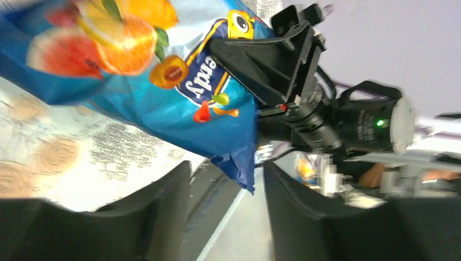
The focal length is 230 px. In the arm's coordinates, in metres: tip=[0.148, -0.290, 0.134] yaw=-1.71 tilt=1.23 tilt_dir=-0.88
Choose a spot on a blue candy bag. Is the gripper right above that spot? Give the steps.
Blue candy bag: at (111, 55)
Going straight down, the gripper lands at: (201, 159)
Gap right in the image ≈ -0.031 m
Gap up in the image ≈ 0.067 m
Image right, in the arm's axes = (cos(yaw), sin(yaw)) = (cos(-1.71), sin(-1.71)) = (-0.139, -0.990)
Image up, in the arm's axes = (-sin(yaw), cos(yaw)) = (0.990, -0.139)
Move = gap right × image right + gap up × image up = -0.031 × (-0.139, -0.990) + 0.067 × (0.990, -0.139) = (0.071, 0.021) m
Goal = tip + move = (0.148, -0.290) + (0.071, 0.021) = (0.219, -0.269) m
Distance to move = √(0.071² + 0.021²) = 0.074 m
Lined up (within 0.02 m)? 0.074 ≥ 0.02, so no
